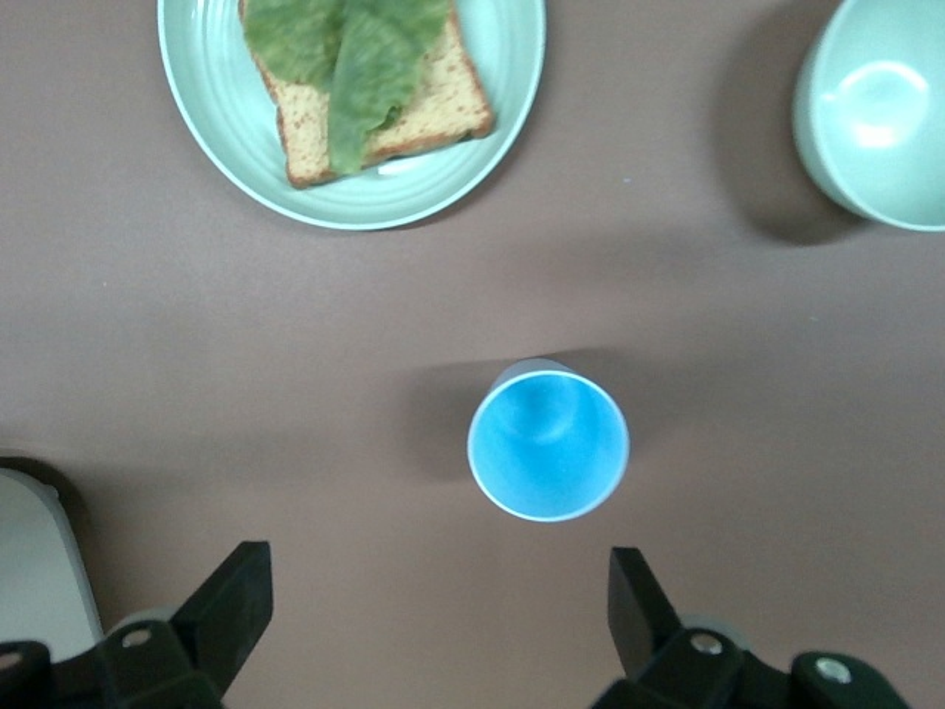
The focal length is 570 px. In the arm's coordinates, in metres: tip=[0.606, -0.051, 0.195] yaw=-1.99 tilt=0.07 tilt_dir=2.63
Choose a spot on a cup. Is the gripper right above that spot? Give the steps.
Cup: pixel (550, 436)
Going straight down, the gripper lands at: (462, 409)
Gap right in the image ≈ 0.054 m
Gap up in the image ≈ -0.018 m
Image right, in the arm's axes = (cos(yaw), sin(yaw)) = (cos(-1.99), sin(-1.99)) = (-0.407, -0.913)
Image up, in the arm's axes = (-sin(yaw), cos(yaw)) = (0.913, -0.407)
Move = gap right · image right + gap up · image up = 0.054 · (-0.407, -0.913) + (-0.018) · (0.913, -0.407) = (-0.038, -0.042) m
Target = tip + move = (0.606, -0.051) + (-0.038, -0.042) = (0.568, -0.093) m
Distance to move = √((-0.038)² + (-0.042)²) = 0.057 m
Lined up (within 0.02 m)? 0.057 ≥ 0.02, so no
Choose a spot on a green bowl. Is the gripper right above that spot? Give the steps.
Green bowl: pixel (871, 84)
Going straight down, the gripper lands at: (462, 409)
Gap right in the image ≈ 0.230 m
Gap up in the image ≈ 0.182 m
Image right, in the arm's axes = (cos(yaw), sin(yaw)) = (cos(-1.99), sin(-1.99)) = (-0.407, -0.913)
Image up, in the arm's axes = (-sin(yaw), cos(yaw)) = (0.913, -0.407)
Move = gap right · image right + gap up · image up = 0.230 · (-0.407, -0.913) + 0.182 · (0.913, -0.407) = (0.073, -0.284) m
Target = tip + move = (0.606, -0.051) + (0.073, -0.284) = (0.679, -0.335) m
Distance to move = √(0.073² + (-0.284)²) = 0.293 m
Lined up (within 0.02 m)? 0.293 ≥ 0.02, so no
